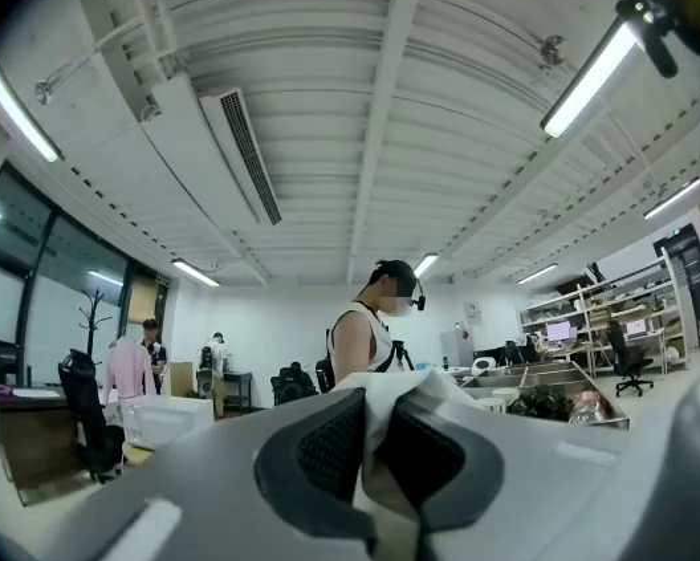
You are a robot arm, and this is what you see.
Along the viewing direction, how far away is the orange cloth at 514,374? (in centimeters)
Not in frame
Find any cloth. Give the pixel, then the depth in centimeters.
401,391, 8.8 centimetres
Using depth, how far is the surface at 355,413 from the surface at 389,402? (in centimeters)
Roughly 1.8 centimetres
